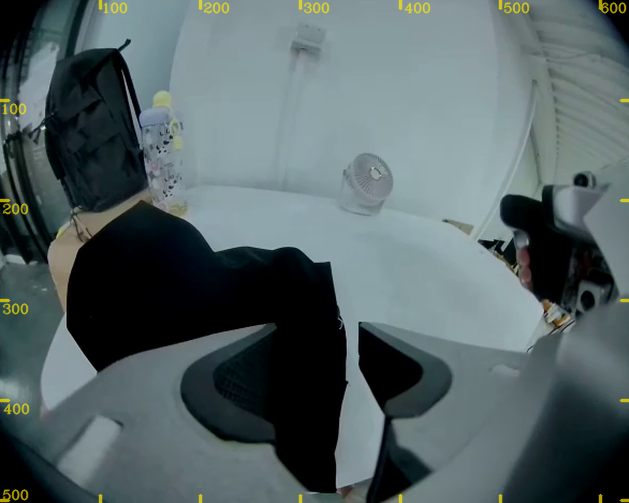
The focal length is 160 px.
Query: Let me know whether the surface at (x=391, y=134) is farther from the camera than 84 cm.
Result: No.
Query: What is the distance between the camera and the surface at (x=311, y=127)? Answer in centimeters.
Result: Looks like 44 cm.
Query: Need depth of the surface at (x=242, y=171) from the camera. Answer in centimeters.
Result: Its depth is about 47 cm.
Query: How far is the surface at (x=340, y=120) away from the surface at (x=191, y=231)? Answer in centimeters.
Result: I get 55 cm.
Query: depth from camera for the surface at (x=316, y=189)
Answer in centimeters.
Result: About 58 cm from the camera.
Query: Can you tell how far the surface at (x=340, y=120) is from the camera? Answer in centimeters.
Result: 44 cm.
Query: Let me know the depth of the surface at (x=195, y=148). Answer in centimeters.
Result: Depth: 37 cm.
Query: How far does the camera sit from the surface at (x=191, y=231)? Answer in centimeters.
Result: 16 cm from the camera.
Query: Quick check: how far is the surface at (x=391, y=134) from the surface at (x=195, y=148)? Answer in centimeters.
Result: Around 68 cm, point to point.
